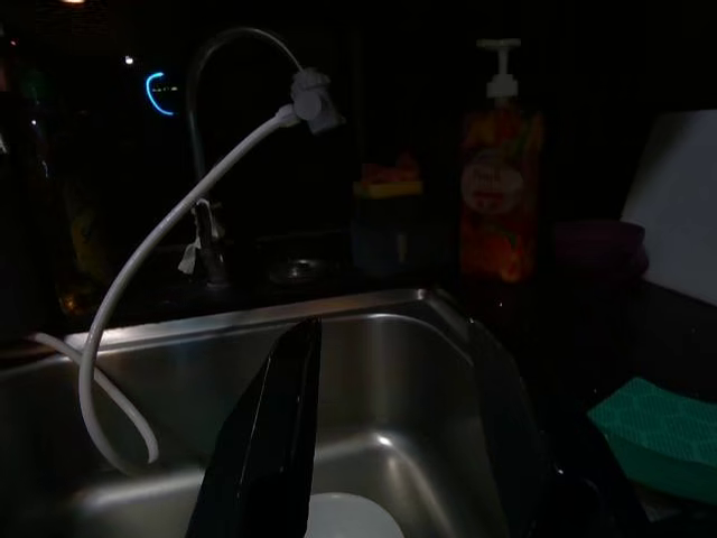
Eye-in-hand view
camera to point 111,342 longer than camera to point 158,237? Reply YES or NO.
YES
Which is nearer to us in this shot, point 166,351 or point 238,409?
Point 238,409 is in front.
Depth of point 59,178 from the viewer?
I'd say 47.1cm.
